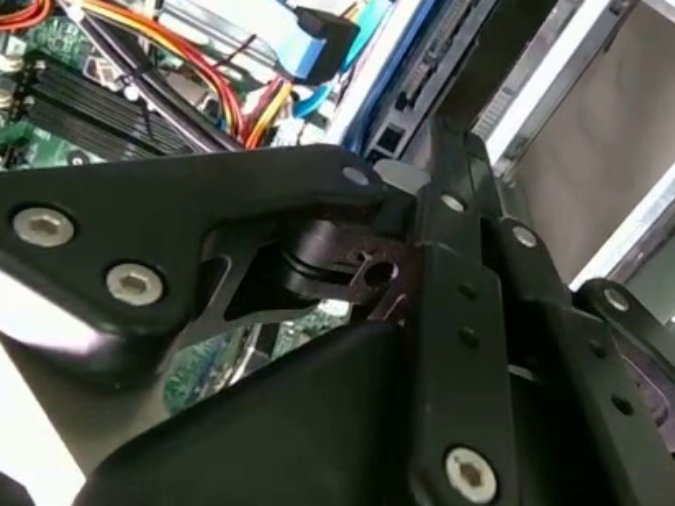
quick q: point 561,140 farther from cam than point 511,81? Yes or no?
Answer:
Yes
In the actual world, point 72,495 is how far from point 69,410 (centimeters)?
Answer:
0.8 centimeters
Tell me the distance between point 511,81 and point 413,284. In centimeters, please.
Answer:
9.0 centimeters
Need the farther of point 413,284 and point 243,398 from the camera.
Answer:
Point 413,284
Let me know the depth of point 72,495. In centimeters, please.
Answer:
7.1 centimeters
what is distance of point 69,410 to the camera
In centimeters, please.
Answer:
7.2 centimeters
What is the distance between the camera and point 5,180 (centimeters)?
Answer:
7.8 centimeters
